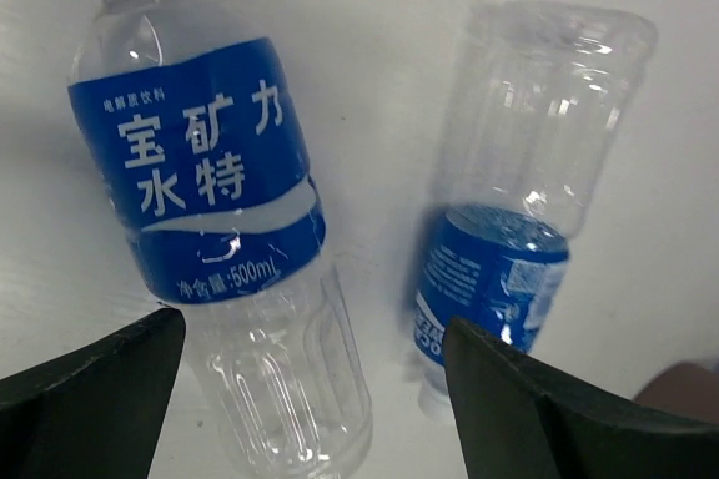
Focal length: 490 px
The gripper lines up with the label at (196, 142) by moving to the left.
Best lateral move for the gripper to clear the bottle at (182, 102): right.
